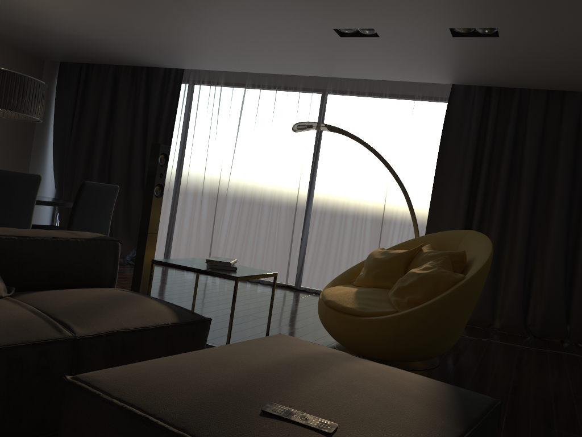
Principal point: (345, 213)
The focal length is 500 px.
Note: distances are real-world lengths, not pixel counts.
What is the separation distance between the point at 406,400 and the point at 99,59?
20.6 ft

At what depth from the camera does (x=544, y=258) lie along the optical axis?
16.7 feet

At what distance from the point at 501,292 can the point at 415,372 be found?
2.24m

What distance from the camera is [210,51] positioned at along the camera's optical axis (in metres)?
5.28

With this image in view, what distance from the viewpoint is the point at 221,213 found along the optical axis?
6464mm

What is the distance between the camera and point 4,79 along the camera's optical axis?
3776 millimetres

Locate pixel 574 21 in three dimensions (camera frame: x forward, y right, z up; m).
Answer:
(3.41, 1.56, 1.30)

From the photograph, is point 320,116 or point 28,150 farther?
point 28,150

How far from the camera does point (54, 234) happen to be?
261 cm

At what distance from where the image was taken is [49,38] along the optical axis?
223 inches

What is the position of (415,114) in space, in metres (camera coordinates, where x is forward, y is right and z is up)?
(5.78, 0.81, 1.15)

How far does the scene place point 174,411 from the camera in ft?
4.32

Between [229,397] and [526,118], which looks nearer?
[229,397]

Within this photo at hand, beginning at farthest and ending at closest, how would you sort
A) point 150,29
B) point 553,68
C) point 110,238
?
point 150,29 > point 553,68 > point 110,238

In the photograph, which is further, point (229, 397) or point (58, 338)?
point (58, 338)

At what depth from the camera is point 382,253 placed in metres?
4.08

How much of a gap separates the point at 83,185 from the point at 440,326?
2863 millimetres

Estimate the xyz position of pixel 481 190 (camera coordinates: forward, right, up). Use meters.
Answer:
(5.22, 1.41, 0.24)

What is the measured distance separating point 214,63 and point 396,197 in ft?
8.51

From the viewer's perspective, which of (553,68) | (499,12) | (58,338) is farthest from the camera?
(553,68)

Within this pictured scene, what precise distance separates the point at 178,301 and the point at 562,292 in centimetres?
373

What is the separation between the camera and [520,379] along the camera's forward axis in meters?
3.54

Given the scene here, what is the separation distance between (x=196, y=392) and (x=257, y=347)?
51 cm
